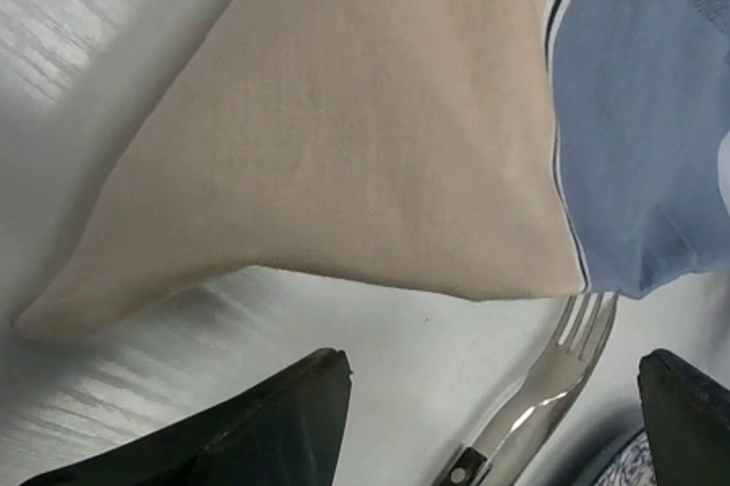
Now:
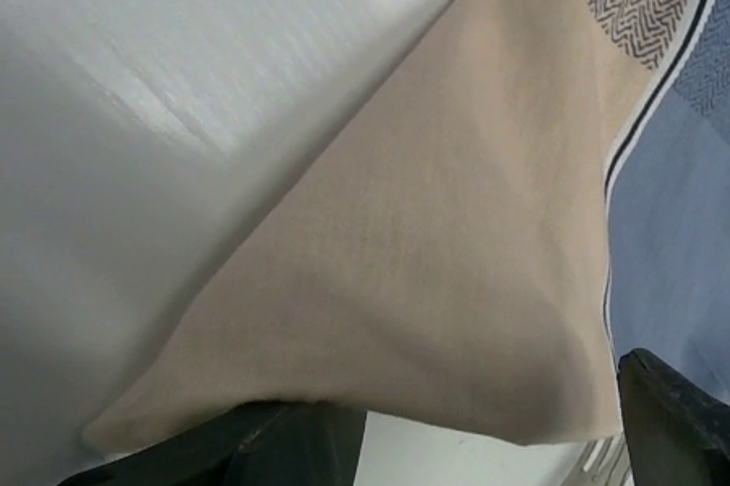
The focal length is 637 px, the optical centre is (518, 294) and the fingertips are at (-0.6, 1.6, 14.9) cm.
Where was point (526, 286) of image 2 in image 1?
[461, 139]
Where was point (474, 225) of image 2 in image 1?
[398, 79]
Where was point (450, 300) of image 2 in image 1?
[380, 155]
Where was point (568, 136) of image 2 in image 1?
out of view
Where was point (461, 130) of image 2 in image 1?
out of view
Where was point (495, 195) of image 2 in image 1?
[418, 45]
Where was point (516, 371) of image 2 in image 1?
[459, 232]
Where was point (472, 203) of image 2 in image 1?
[394, 55]
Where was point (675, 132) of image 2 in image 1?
out of view
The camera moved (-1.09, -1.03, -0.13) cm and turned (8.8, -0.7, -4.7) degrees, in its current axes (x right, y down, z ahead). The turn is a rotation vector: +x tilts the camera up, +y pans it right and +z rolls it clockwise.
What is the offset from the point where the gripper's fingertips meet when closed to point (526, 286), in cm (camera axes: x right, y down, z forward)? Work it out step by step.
Same point in image 1: (461, 139)
Lens distortion: small
Without the rotation = (461, 139) rotated by (-8.8, 0.7, 4.7) degrees = (479, 236)
Disparity in y = 236 - 286 = -50 px
Pixels from centre = 236 - 294 = -58 px
Depth = (focal length * move down - pixels from centre * move ahead) / disparity = (637 * (-1.03) - (-58) * (-0.13)) / (-50) = (-656.11 - 7.54) / (-50) = -663.65 / (-50) = 13.3 cm
Right of the camera = (x - centre x) * depth / focal length = (526 - 518) * 13.3 / 637 = 0.2 cm
Down from the camera = (y - centre y) * depth / focal length = (286 - 294) * 13.3 / 637 = -0.2 cm
From the fingertips = (right, down, depth) - fingertips = (0.2, -0.2, 13.3) - (-0.6, 1.6, 14.9) = (0.8, -1.8, -1.6) cm
Would the fingertips close on that exact spot? no
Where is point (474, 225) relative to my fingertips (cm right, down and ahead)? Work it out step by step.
Same point in image 1: (398, 79)
Lens distortion: small
Without the rotation = (398, 79) rotated by (-8.8, 0.7, 4.7) degrees = (424, 175)
Disparity in x = 424 - 474 = -50 px
Pixels from centre = 424 - 518 = -94 px
Depth = (focal length * move right - pixels from centre * move ahead) / disparity = (637 * (-1.09) - (-94) * (-0.13)) / (-50) = (-694.33 - 12.22) / (-50) = -706.55 / (-50) = 14.1 cm
Right of the camera = (x - centre x) * depth / focal length = (474 - 518) * 14.1 / 637 = -1.0 cm
Down from the camera = (y - centre y) * depth / focal length = (225 - 294) * 14.1 / 637 = -1.5 cm
From the fingertips = (right, down, depth) - fingertips = (-1.0, -1.5, 14.1) - (-0.6, 1.6, 14.9) = (-0.4, -3.1, -0.8) cm
Would the fingertips close on that exact spot? no
